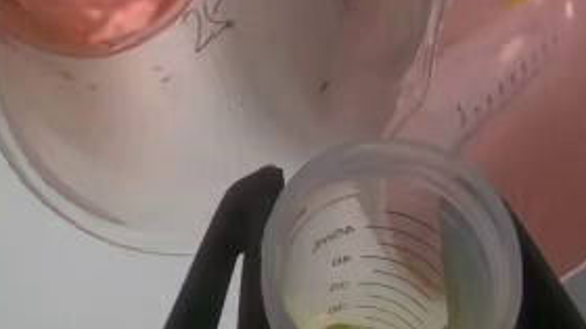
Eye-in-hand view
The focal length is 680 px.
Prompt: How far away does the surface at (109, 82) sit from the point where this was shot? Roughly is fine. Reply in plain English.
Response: The distance from the camera to the surface at (109, 82) is 21 centimeters.

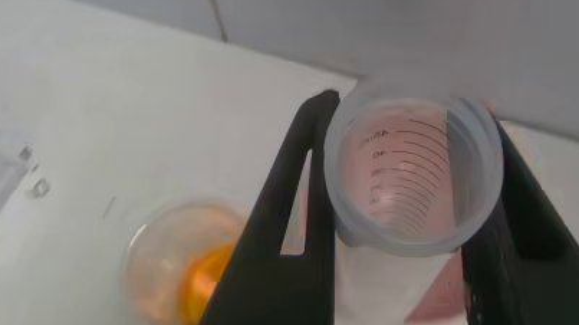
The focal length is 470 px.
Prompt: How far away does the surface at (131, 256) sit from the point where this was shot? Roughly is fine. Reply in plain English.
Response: The distance from the camera to the surface at (131, 256) is 39 centimeters.

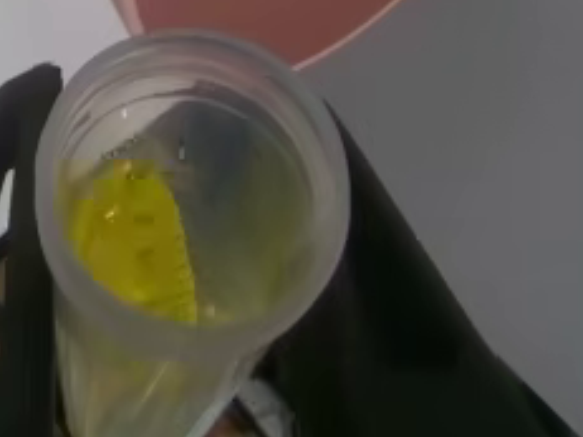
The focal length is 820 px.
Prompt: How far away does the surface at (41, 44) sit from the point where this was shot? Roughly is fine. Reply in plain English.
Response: The distance from the camera to the surface at (41, 44) is 29 centimeters.

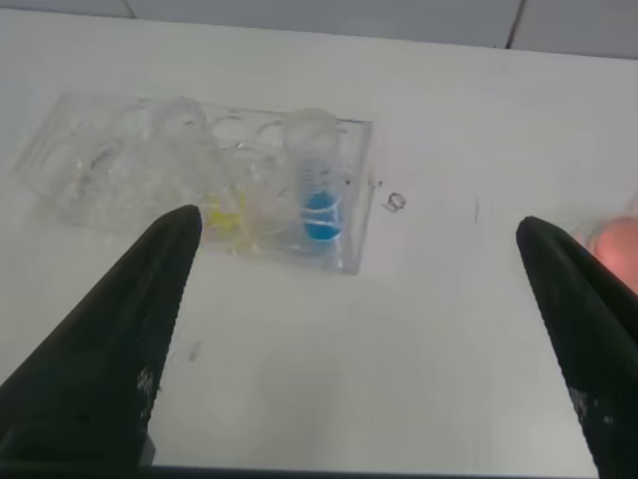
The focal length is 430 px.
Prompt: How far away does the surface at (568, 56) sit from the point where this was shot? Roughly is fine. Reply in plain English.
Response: The distance from the camera to the surface at (568, 56) is 40 centimeters.

